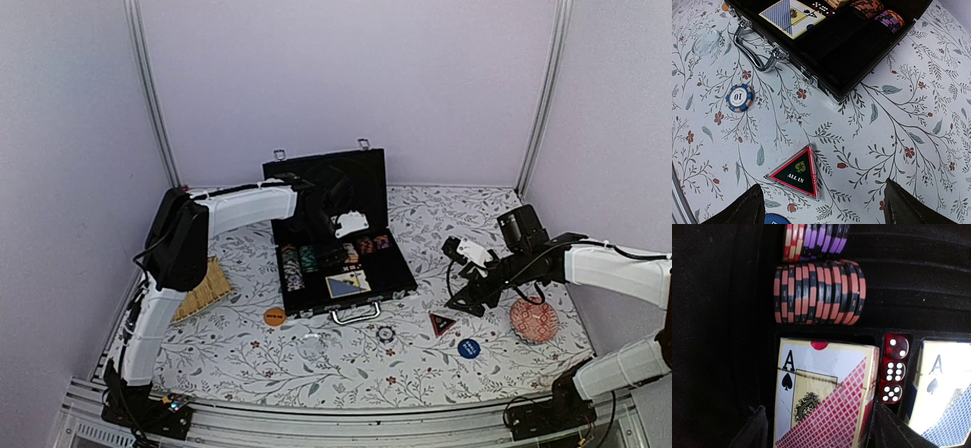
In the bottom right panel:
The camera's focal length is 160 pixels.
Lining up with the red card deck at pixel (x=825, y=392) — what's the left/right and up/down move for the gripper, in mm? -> 3 mm to the right and 17 mm up
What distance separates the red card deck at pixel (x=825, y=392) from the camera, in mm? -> 89 mm
